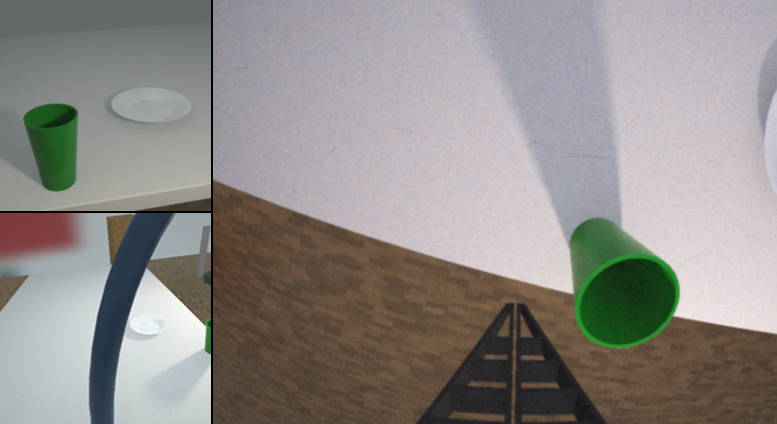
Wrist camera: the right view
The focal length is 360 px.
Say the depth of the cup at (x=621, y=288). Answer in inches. approx. 10.9 in
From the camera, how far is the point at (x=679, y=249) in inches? approx. 12.3 in
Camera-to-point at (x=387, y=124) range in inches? approx. 11.6 in
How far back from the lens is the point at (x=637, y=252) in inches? approx. 8.0 in
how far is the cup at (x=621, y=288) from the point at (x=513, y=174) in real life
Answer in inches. approx. 5.2 in
